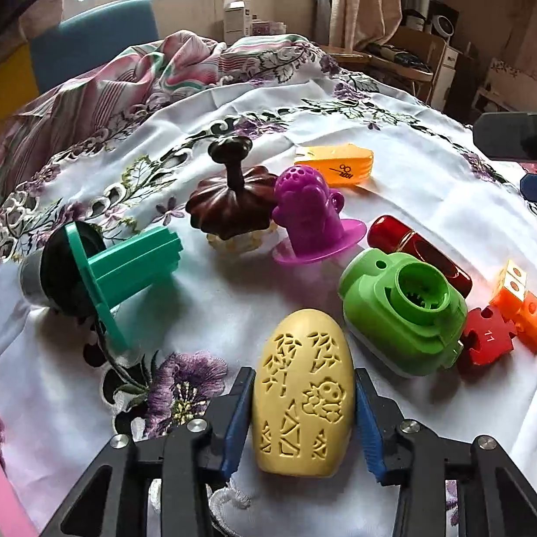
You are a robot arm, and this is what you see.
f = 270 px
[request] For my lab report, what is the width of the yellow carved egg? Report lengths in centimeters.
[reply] 4.0 centimeters
